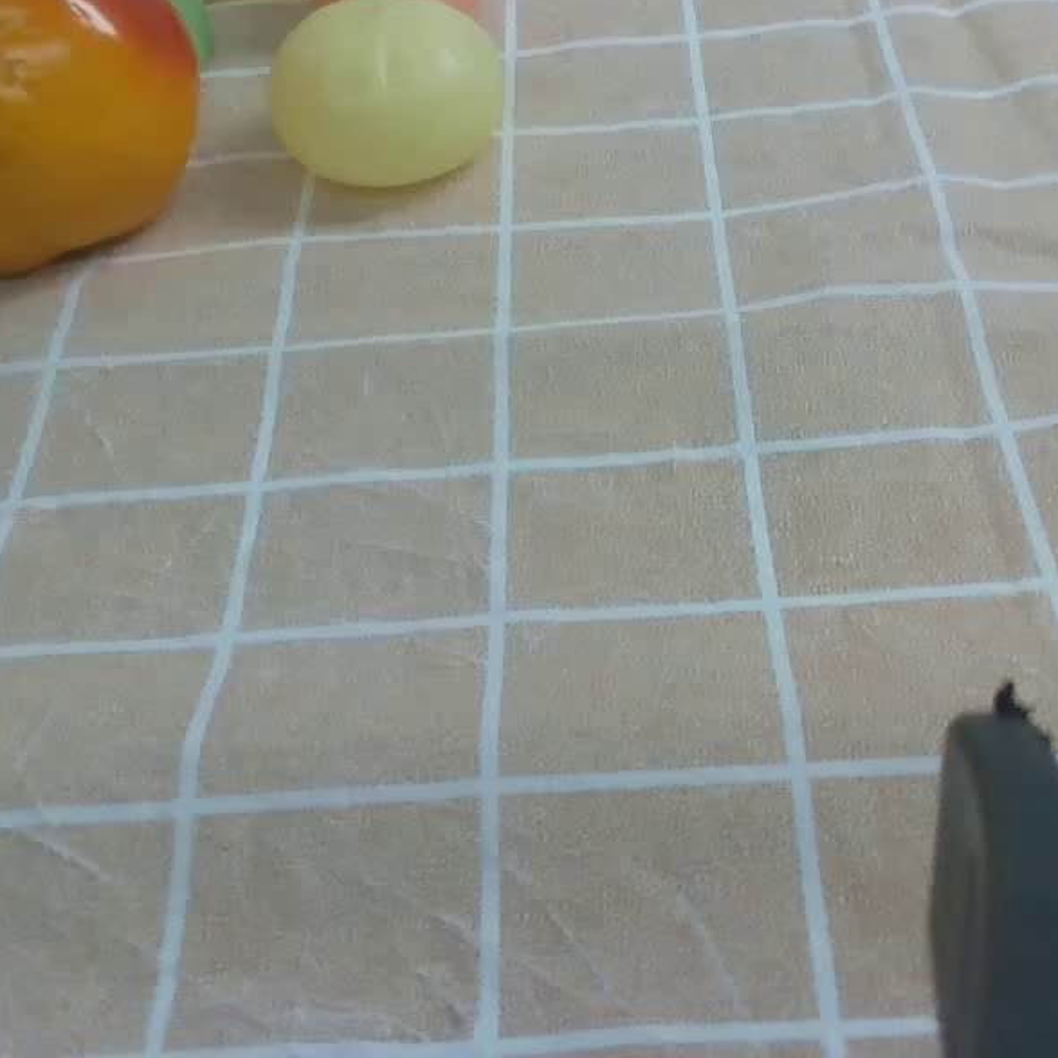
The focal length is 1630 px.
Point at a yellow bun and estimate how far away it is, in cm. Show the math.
Position in the image: (386, 72)
Edge pixels: (271, 90), (503, 90)
Size in pixels = 503 - 271 = 232 px
True size ~ 5.5 cm
Distance from the camera = focal length * true size / size in pixels = 1630 * 5.5 / 232 = 38.6 cm
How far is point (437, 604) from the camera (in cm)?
29.3
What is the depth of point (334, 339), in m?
0.352
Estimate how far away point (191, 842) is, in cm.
26.2
